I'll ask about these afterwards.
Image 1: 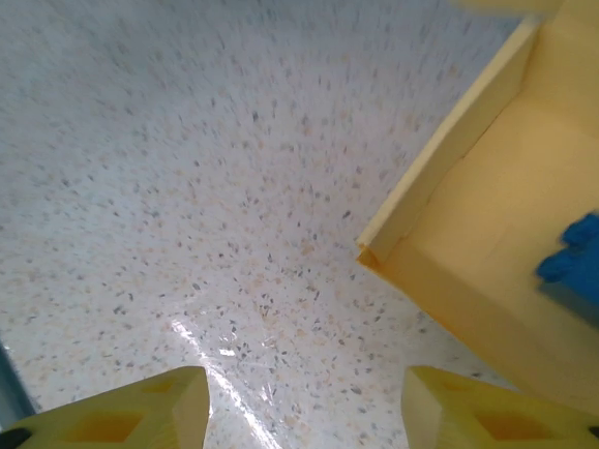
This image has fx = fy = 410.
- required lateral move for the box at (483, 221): right
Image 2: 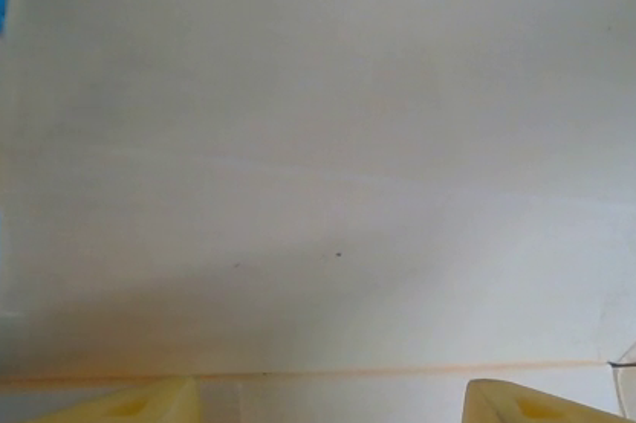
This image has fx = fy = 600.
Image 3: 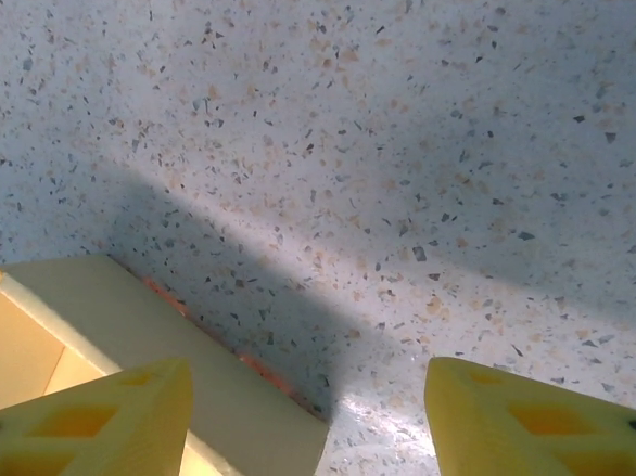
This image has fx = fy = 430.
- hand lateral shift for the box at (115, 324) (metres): 0.06 left
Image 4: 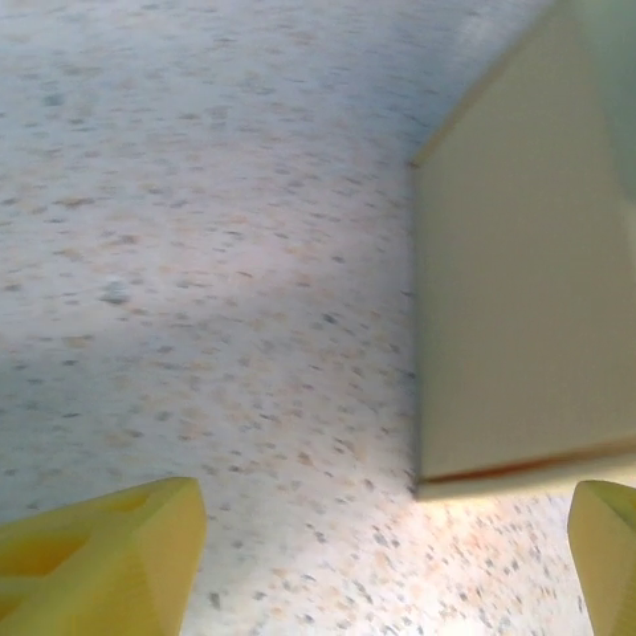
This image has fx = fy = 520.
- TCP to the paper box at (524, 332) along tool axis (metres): 0.06
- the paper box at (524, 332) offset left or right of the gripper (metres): 0.04 right
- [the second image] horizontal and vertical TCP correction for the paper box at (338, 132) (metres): 0.00 right and 0.04 up
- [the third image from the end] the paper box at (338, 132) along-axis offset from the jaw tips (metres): 0.01
